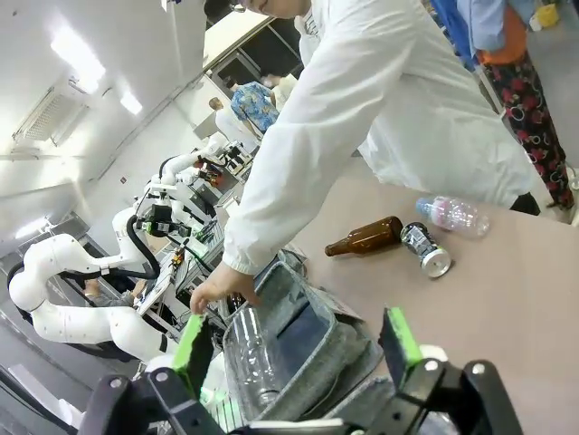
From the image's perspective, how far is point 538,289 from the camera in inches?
12.83

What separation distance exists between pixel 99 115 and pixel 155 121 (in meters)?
1.744

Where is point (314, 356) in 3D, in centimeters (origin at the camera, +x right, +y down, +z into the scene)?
(3.3, 17.5, 41.1)

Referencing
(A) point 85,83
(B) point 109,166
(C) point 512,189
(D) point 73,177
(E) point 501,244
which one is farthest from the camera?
(B) point 109,166

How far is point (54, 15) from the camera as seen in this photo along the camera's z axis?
142.2 cm

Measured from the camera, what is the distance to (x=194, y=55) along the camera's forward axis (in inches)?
162.72

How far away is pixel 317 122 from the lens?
17.31 inches

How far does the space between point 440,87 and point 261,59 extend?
5.140m

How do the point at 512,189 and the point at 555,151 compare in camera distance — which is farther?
the point at 555,151

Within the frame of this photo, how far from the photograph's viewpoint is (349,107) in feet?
1.438

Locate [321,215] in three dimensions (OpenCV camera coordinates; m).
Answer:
(0.097, -0.029, 0.992)

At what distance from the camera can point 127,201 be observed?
498.2cm

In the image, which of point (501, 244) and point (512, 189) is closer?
point (501, 244)

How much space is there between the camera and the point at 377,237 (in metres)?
0.628

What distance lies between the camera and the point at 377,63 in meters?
0.432

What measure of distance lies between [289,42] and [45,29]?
4.254m

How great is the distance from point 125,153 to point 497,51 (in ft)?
17.314

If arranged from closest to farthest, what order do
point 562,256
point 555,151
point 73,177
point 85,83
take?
1. point 562,256
2. point 555,151
3. point 85,83
4. point 73,177

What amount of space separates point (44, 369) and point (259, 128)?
12.457 feet

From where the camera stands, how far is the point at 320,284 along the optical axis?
728 mm

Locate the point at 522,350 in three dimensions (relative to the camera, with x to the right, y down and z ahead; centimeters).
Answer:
(27.2, 14.6, 29.2)

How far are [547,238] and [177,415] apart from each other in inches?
19.19

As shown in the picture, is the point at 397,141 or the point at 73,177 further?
the point at 73,177
